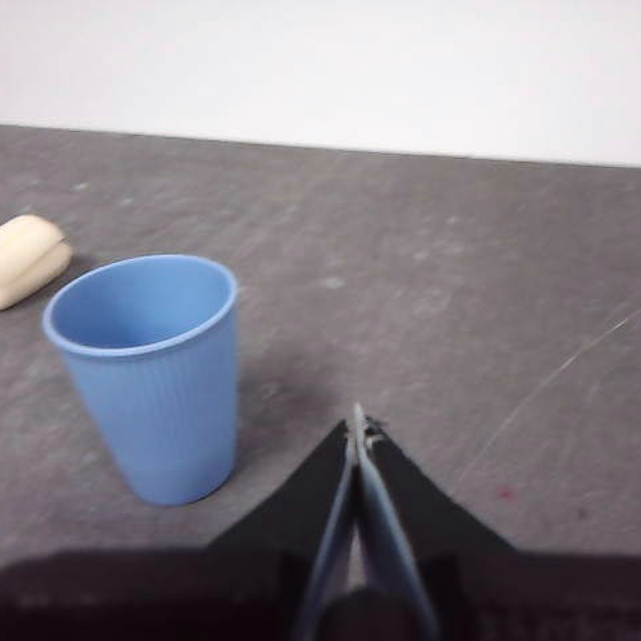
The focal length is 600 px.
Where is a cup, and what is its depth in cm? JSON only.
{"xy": [154, 373], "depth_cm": 25.3}
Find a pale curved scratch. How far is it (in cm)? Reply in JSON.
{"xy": [574, 357], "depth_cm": 40.4}
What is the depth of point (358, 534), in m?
0.123
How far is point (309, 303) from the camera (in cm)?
46.6
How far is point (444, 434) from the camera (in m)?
0.346
